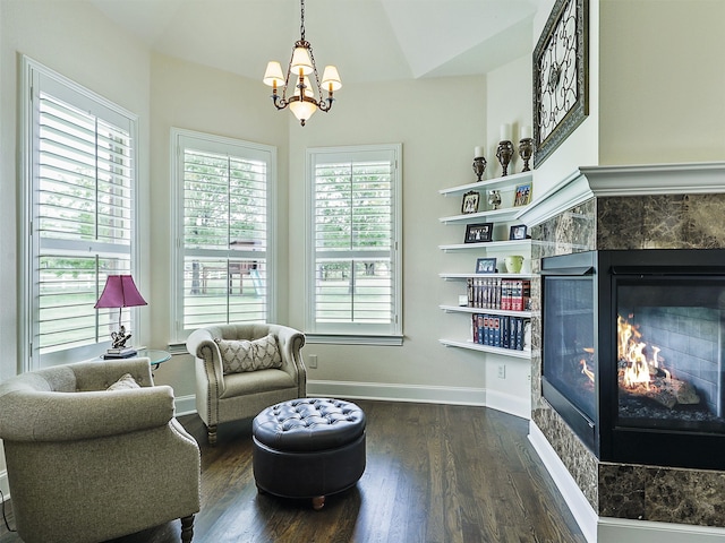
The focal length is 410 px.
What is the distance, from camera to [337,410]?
8.86 feet

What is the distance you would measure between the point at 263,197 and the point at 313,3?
1930mm

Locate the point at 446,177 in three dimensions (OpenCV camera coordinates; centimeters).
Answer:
(88, -98, 427)

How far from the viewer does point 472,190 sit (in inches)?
161

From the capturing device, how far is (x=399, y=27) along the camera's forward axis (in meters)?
3.97

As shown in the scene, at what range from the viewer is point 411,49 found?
4062mm

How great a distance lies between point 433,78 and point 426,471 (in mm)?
3694

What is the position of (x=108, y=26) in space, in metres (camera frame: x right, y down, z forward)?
(-2.07, -2.00, 3.34)

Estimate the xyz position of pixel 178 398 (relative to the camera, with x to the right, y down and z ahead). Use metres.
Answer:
(-1.76, 1.22, 3.91)

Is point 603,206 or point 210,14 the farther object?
point 210,14

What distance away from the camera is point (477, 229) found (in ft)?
13.3

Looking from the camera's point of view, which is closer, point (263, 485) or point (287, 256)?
point (263, 485)

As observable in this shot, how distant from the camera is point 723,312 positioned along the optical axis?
192cm

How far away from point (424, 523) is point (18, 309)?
2.75 metres

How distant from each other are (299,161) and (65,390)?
3.13m

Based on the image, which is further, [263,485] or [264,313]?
[264,313]

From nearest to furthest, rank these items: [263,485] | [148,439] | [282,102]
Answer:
[148,439] < [263,485] < [282,102]

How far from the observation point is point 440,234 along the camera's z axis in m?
4.29

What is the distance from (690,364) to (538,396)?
4.03 ft

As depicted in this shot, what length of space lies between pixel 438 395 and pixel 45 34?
437cm

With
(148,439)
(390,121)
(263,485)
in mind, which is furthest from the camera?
(390,121)

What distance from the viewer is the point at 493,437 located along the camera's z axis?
335cm

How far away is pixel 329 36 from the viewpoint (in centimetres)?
419
